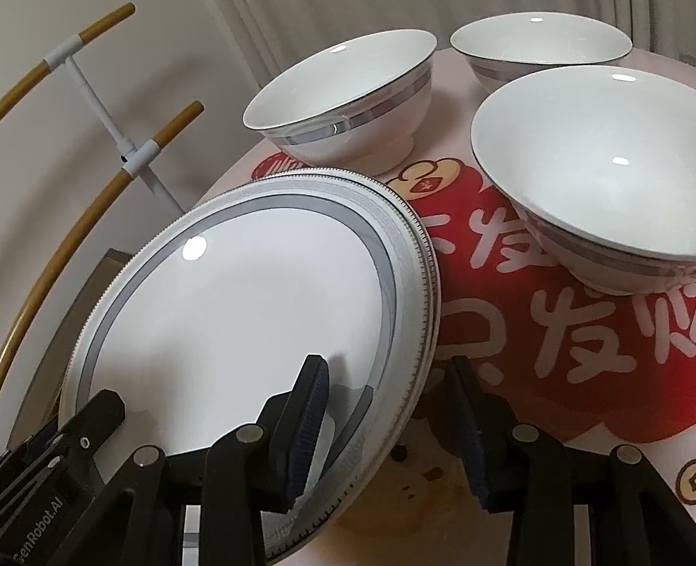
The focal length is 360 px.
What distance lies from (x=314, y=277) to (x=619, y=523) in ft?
0.484

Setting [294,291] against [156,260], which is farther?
[156,260]

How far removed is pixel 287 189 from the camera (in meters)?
0.184

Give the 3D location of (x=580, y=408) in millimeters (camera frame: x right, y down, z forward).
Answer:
(81, 45, 101)

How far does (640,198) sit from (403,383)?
13.7 cm

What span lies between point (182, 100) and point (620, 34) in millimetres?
1633

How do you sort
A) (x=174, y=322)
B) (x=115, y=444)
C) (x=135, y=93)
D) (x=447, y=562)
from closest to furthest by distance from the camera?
(x=447, y=562), (x=115, y=444), (x=174, y=322), (x=135, y=93)

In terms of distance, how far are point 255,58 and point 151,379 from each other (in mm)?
1650

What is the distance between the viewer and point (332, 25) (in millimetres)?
1114

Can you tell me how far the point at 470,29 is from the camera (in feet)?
0.651

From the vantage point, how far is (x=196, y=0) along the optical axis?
115.3 centimetres

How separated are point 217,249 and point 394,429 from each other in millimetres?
152

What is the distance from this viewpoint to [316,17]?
1.098 meters

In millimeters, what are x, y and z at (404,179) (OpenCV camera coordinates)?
(35, -65, 214)

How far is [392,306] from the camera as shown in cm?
12.4

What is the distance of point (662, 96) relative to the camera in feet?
0.309

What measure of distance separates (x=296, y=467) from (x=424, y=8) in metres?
1.295

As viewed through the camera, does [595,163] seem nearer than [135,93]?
Yes

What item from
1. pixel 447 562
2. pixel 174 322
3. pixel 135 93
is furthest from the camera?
pixel 135 93

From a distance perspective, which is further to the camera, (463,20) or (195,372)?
(463,20)

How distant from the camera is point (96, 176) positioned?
3.506ft

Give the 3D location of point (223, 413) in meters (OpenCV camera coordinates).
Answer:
(-0.058, 0.060, 0.150)

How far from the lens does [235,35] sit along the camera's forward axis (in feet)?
4.192
